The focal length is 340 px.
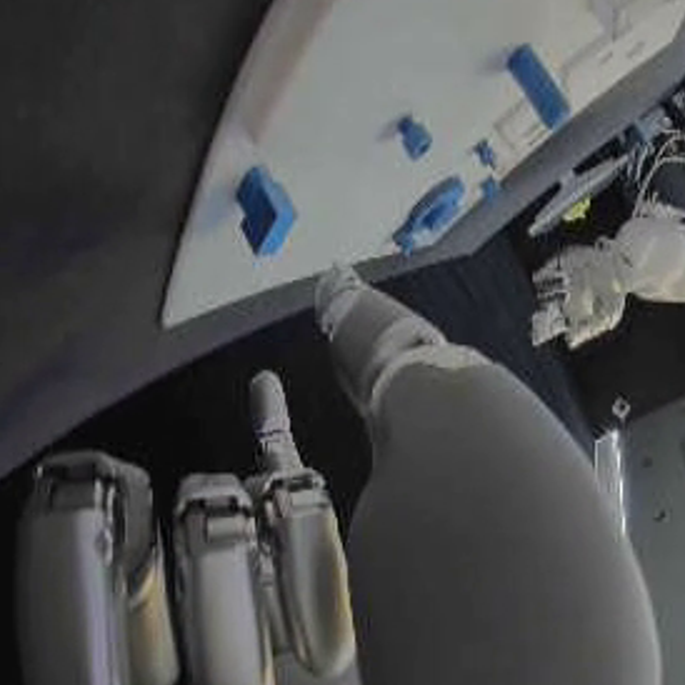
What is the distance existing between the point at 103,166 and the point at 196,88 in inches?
1.39

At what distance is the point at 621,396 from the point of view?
215.6cm

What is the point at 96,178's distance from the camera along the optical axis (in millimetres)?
94

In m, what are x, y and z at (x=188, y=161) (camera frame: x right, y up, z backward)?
(-0.058, 0.058, -0.119)

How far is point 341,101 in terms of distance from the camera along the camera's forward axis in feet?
0.384

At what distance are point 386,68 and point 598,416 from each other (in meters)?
3.094

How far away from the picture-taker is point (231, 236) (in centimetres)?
16.6

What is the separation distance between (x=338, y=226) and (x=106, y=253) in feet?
0.505

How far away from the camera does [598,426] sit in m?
2.300

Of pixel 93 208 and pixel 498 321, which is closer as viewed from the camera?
pixel 93 208

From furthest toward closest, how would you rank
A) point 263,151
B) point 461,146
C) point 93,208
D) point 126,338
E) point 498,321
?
point 498,321
point 461,146
point 126,338
point 263,151
point 93,208

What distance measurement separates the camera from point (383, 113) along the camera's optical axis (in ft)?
0.453

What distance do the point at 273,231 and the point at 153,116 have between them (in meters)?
0.057

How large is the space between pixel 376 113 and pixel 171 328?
6.12 inches

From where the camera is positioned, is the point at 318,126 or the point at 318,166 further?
the point at 318,166

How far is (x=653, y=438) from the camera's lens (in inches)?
69.72

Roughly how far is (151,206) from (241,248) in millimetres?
63

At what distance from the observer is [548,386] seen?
1.827 metres

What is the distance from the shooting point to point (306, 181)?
16.8 centimetres

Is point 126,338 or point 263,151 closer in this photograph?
point 263,151

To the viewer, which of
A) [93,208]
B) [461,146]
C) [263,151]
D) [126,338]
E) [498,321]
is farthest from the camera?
[498,321]

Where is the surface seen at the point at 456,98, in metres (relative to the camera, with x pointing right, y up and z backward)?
(0.058, 0.108, -0.164)

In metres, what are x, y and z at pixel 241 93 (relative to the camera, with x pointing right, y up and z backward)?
(-0.034, 0.069, -0.105)
